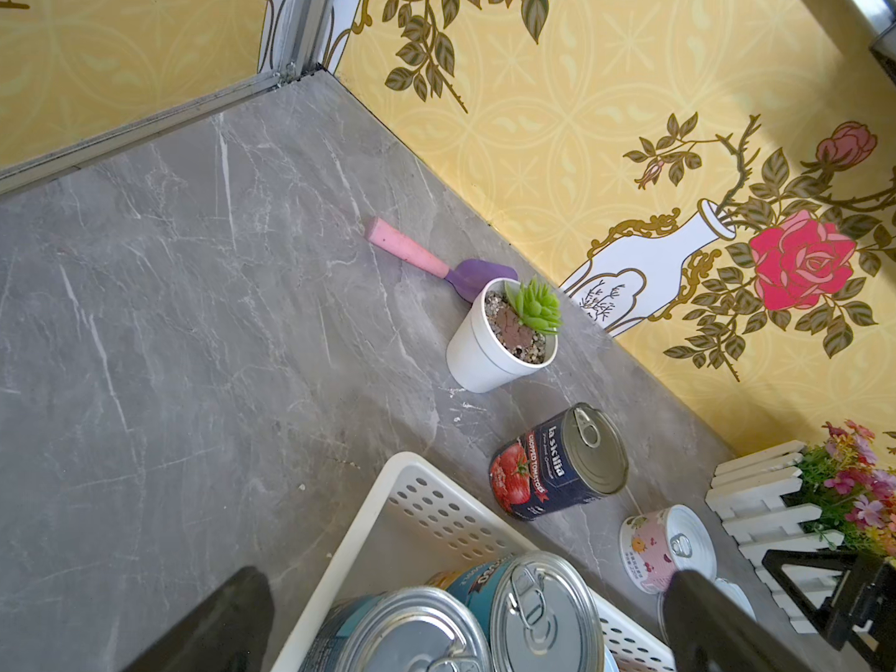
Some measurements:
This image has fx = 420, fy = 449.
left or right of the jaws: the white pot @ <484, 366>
right

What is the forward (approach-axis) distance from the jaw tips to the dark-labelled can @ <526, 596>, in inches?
3.9 inches

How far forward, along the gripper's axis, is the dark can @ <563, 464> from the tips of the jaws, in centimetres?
19.5 centimetres

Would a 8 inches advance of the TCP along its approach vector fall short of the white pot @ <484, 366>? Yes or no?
yes

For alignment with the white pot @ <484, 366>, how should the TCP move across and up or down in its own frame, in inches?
0.9 inches right and 3.9 inches down

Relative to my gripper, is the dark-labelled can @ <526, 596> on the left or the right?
right

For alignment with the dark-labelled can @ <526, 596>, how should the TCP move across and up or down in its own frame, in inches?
1.5 inches right and 5.7 inches down

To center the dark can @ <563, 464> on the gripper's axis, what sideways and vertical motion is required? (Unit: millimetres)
81 millimetres right and 132 millimetres down

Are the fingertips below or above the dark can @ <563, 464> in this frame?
below

